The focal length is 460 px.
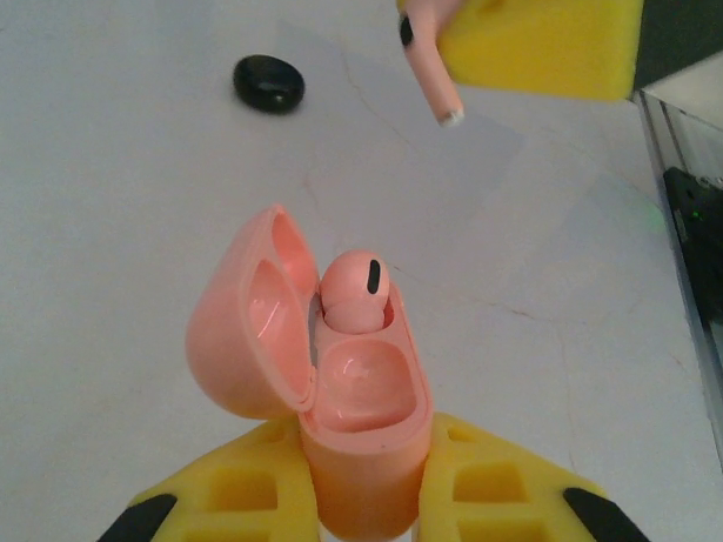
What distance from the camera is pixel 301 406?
6.7 centimetres

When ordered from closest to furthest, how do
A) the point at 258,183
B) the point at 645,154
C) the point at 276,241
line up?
the point at 276,241, the point at 258,183, the point at 645,154

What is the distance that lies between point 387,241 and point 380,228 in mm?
10

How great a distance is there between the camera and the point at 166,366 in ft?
0.59

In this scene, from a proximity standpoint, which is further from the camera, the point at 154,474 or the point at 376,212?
the point at 376,212

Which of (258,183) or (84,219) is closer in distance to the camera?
(84,219)

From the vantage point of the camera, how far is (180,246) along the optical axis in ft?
0.72

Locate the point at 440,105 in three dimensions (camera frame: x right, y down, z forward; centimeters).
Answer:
(1.6, -3.4, 9.5)

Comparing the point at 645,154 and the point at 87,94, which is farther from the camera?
the point at 645,154

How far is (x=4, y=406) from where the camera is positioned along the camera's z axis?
15.6 cm

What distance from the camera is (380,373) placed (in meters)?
0.08

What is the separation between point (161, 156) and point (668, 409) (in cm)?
31.0

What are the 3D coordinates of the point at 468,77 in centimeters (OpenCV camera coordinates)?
(2.3, -4.2, 10.1)

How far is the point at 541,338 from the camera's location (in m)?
0.25

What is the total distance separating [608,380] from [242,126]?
262 millimetres

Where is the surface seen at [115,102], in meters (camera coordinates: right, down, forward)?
(-0.145, -0.099, 0.271)

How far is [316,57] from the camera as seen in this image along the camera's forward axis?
38.4cm

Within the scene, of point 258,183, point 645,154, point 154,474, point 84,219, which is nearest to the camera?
point 154,474

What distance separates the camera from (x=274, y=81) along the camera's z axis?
0.995ft

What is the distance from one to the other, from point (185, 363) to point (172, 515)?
0.439 feet

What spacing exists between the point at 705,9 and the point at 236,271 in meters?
0.10

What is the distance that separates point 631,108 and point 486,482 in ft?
1.98

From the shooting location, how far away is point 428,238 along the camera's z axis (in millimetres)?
279
